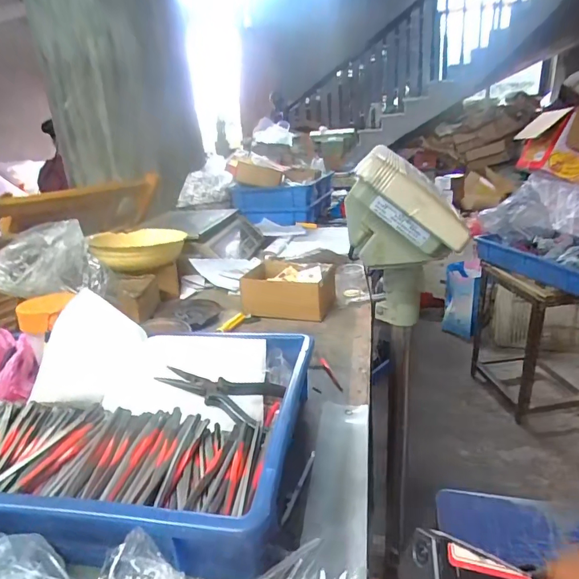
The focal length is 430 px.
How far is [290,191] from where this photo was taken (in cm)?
131.8

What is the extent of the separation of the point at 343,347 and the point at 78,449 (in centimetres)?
37.6

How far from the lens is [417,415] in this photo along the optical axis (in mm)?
1460

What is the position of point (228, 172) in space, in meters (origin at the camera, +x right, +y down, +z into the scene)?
(-0.198, -0.379, 1.391)

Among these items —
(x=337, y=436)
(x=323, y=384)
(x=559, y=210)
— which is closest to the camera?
(x=337, y=436)

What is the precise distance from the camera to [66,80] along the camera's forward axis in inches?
47.48

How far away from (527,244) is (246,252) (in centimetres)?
93.3

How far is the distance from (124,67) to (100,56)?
67 millimetres

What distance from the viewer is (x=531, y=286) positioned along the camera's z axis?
133.0 centimetres

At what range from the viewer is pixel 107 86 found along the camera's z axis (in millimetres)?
1185

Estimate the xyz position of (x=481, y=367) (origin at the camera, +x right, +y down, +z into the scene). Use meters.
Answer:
(0.720, 0.293, 1.599)

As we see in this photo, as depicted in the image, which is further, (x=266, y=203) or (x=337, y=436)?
(x=266, y=203)

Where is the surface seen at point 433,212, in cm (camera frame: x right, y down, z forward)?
(16.4, -8.8, 48.8)

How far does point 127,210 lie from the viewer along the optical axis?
3.656 ft

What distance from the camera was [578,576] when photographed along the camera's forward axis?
26.8cm

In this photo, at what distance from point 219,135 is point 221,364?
216.1 cm

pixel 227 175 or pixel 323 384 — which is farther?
pixel 227 175

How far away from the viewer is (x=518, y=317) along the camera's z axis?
1704mm

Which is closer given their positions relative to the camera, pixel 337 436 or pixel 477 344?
pixel 337 436

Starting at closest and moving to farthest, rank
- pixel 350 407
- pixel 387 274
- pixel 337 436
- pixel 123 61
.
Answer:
pixel 337 436 < pixel 350 407 < pixel 387 274 < pixel 123 61

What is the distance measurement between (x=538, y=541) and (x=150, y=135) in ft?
4.529

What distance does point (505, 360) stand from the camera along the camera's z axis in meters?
1.642

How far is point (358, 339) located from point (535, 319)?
78.4 cm
